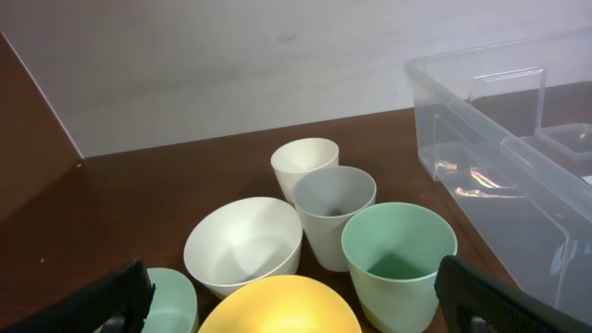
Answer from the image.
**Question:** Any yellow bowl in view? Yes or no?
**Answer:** Yes

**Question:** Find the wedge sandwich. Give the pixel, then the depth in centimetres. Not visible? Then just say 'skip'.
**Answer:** skip

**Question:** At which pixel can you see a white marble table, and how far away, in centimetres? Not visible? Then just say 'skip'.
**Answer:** skip

